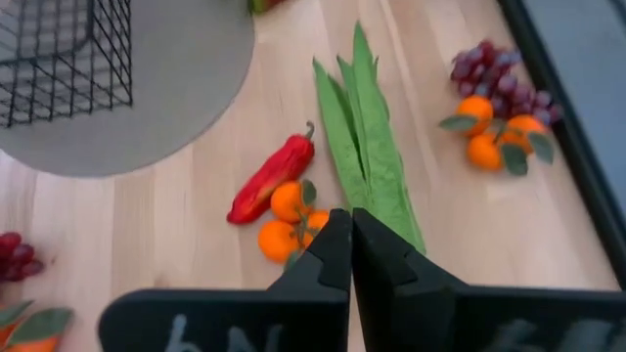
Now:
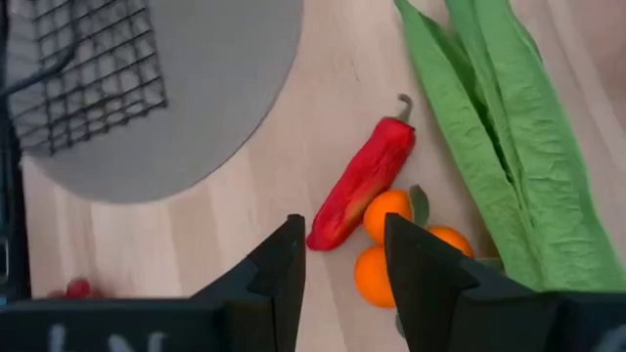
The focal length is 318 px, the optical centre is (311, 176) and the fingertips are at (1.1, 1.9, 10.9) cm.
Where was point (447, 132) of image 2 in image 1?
[333, 147]
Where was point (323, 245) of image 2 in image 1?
[239, 218]
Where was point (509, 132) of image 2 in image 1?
[365, 148]
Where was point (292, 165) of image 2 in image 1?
[226, 161]
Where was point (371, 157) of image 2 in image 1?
[281, 158]
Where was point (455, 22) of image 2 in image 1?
[346, 84]
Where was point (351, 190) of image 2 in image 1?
[264, 179]
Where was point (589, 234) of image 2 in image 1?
[401, 212]
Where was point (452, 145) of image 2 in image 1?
[335, 155]
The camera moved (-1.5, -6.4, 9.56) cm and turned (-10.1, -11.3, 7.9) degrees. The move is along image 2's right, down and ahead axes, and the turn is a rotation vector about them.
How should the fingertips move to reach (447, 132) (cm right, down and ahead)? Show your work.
Match in image 1: (333, 147)
Lens distortion: small
Without the rotation = (333, 147) rotated by (10.1, 11.3, -7.9) degrees = (391, 79)
Shift in x = 391 - 447 = -56 px
Pixels from centre = 391 - 311 = 80 px
Depth = (focal length · move right - pixels from centre · move ahead) / shift = (318 · (-1.5) - 80 · 9.56) / (-56) = (-477 - 764.8) / (-56) = -1241.8 / (-56) = 22.2 cm
Right of the camera = (x - centre x) · depth / focal length = (447 - 311) · 22.2 / 318 = 9.5 cm
Down from the camera = (y - centre y) · depth / focal length = (132 - 176) · 22.2 / 318 = -3.1 cm
From the fingertips = (right, down, depth) - fingertips = (9.5, -3.1, 22.2) - (1.1, 1.9, 10.9) = (8.4, -5.0, 11.3) cm
Would closing now pinch that exact spot? no
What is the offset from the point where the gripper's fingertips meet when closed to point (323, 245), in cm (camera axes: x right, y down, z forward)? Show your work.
Match in image 1: (239, 218)
Lens distortion: small
Without the rotation = (239, 218) rotated by (10.1, 11.3, -7.9) degrees = (306, 166)
Shift in y = 166 - 245 = -79 px
Pixels from centre = 166 - 176 = -10 px
Depth = (focal length · move down - pixels from centre · move ahead) / shift = (318 · (-6.4) - (-10) · 9.56) / (-79) = (-2035.2 - (-95.6)) / (-79) = -1939.6 / (-79) = 24.6 cm
Right of the camera = (x - centre x) · depth / focal length = (323 - 311) · 24.6 / 318 = 0.9 cm
Down from the camera = (y - centre y) · depth / focal length = (245 - 176) · 24.6 / 318 = 5.3 cm
From the fingertips = (right, down, depth) - fingertips = (0.9, 5.3, 24.6) - (1.1, 1.9, 10.9) = (-0.2, 3.4, 13.7) cm
Would closing now pinch that exact spot? no
